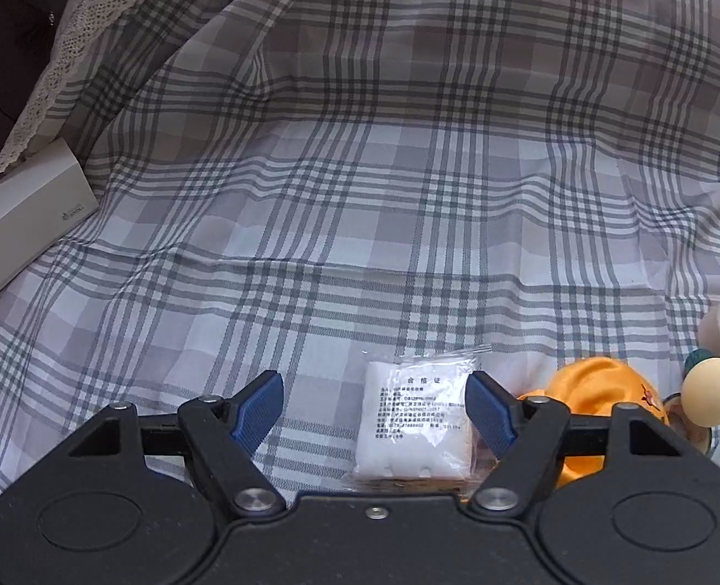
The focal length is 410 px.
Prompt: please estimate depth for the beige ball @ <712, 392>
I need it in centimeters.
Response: 14.9 cm

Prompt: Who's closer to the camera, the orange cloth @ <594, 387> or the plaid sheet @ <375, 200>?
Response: the orange cloth

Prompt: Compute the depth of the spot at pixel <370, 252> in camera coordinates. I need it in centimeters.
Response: 25.4 cm

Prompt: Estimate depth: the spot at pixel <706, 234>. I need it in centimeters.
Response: 25.0 cm

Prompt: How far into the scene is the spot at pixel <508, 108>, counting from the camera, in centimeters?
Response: 30.8 cm

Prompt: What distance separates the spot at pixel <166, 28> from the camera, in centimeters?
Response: 26.0 cm

